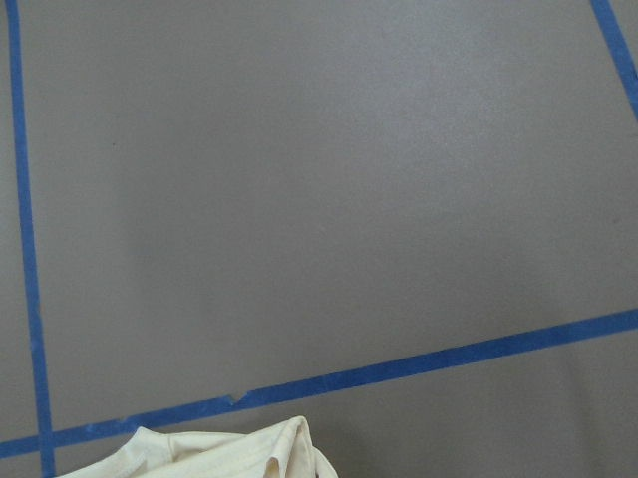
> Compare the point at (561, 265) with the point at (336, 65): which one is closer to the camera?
point at (561, 265)
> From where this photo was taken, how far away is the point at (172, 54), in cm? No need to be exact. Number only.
33
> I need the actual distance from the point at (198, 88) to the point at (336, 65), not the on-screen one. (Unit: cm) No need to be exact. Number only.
10
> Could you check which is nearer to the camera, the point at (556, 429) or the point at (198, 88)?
point at (556, 429)
